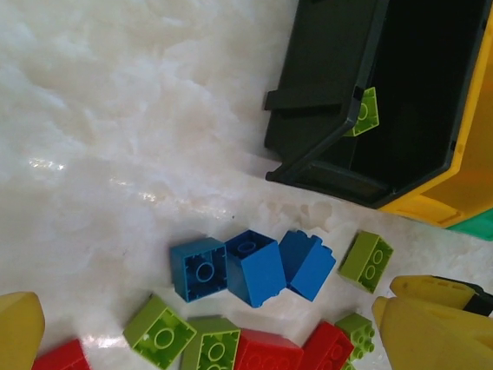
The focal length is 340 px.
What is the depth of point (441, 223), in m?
0.337
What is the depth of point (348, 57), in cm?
19.7
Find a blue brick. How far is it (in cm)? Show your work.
Pixel: (254, 267)
Opposite edges: (247, 231), (260, 305)
Apparent span = √((260 - 247)² + (305 - 231)²) = 75 px
Real span ≈ 5.3 cm
Distance from the camera = focal length × real span / apparent span = 340 × 5.3 / 75 = 24.0 cm
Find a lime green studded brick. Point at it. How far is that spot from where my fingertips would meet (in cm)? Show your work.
Where the fingertips would meet: pixel (212, 312), depth ≈ 9.4 cm
Lime green studded brick: pixel (158, 334), depth ≈ 21.6 cm
Forward = object depth - fingertip depth = 21.6 - 9.4 = 12.2 cm
Right of the fingertips ≈ -3.3 cm
Down from the fingertips ≈ 5.9 cm
Total distance = √(forward² + right² + down²) = √(12.2² + (-3.3)² + 5.9²) = 13.9 cm
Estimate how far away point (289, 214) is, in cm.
28.0
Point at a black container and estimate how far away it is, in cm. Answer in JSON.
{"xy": [403, 36], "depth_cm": 28.9}
